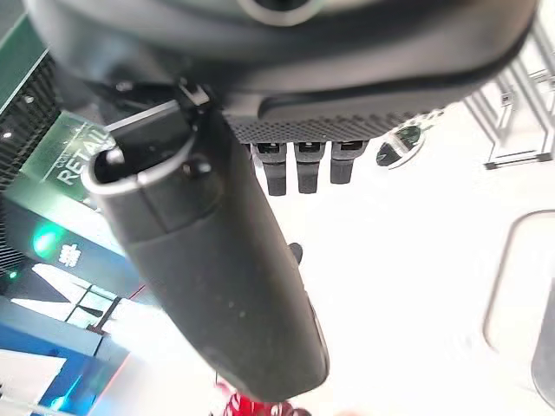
1. Can you tell me whether pixel column 497, row 138 or pixel column 350, row 96 is closer to the camera?
pixel column 350, row 96
2. Can you tell me whether pixel column 97, row 51 or pixel column 275, row 360 is closer to the camera?
pixel column 97, row 51
3. Can you tell me whether pixel column 506, row 161 or pixel column 469, row 36 is closer to the camera?
pixel column 469, row 36
4. depth of pixel column 531, row 42
Answer in inches.
34.3 inches
5. How far off is pixel column 531, row 42 from pixel column 275, row 360 in inches?
53.1 inches
6. How far does pixel column 497, row 138 sit from pixel column 469, row 36 in inches?
47.3 inches
7. What's the 3D distance pixel column 97, row 51 to pixel column 350, row 96 in inches?
1.8 inches
